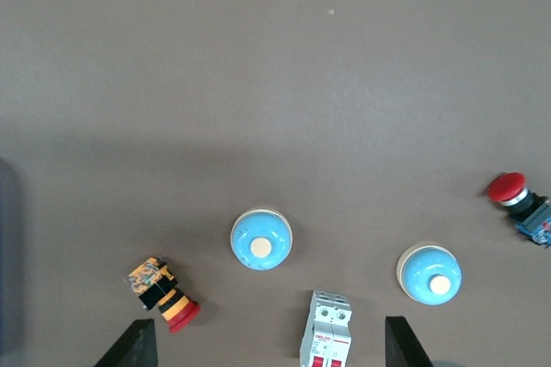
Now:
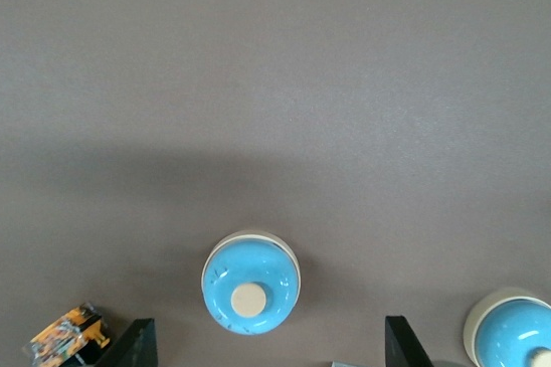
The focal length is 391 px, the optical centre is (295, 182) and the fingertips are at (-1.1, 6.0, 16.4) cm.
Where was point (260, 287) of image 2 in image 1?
[267, 239]
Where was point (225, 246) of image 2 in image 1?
[245, 217]
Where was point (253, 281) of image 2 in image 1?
[263, 236]
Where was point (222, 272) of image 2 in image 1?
[244, 232]
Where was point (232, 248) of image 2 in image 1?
[249, 218]
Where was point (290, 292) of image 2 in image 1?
[285, 244]
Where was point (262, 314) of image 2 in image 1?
[269, 256]
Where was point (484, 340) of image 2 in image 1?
[406, 272]
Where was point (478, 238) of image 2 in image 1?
[404, 210]
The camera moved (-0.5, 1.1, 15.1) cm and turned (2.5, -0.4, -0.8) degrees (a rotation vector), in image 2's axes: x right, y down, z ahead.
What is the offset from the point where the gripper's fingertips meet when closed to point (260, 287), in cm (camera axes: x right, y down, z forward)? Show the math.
In image 1: (267, 239)
Lens distortion: small
With the camera's turn undone = (267, 239) rotated by (-2.5, 0.4, 0.8) degrees = (269, 256)
Shift in y = 256 - 287 = -31 px
Pixels from centre = 256 - 182 = 74 px
Depth = (focal length · move down - pixels from centre · move ahead) / shift = (391 · 1.1 - 74 · 15.1) / (-31) = (430.1 - 1117.4) / (-31) = -687.3 / (-31) = 22.2 cm
Right of the camera = (x - centre x) · depth / focal length = (260 - 295) · 22.2 / 391 = -2.0 cm
Down from the camera = (y - centre y) · depth / focal length = (287 - 182) · 22.2 / 391 = 6.0 cm
Offset = (right, down, depth) - fingertips = (-2.0, 6.0, 22.2) - (-1.1, 6.0, 16.4) = (-0.9, 0.0, 5.8) cm
Is that point where the fingertips would close? no
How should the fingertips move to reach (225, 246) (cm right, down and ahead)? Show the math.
In image 1: (245, 217)
Lens distortion: small
With the camera's turn undone = (245, 217) rotated by (-2.5, 0.4, 0.8) degrees = (247, 234)
Shift in x = 247 - 225 = 22 px
Pixels from centre = 247 - 295 = -48 px
Depth = (focal length · move right - pixels from centre · move ahead) / shift = (391 · (-0.5) - (-48) · 15.1) / 22 = (-195.5 - (-724.8)) / 22 = 529.3 / 22 = 24.1 cm
Right of the camera = (x - centre x) · depth / focal length = (225 - 295) · 24.1 / 391 = -4.3 cm
Down from the camera = (y - centre y) · depth / focal length = (246 - 182) · 24.1 / 391 = 3.9 cm
Offset = (right, down, depth) - fingertips = (-4.3, 3.9, 24.1) - (-1.1, 6.0, 16.4) = (-3.2, -2.1, 7.7) cm
Is that point where the fingertips would close? no
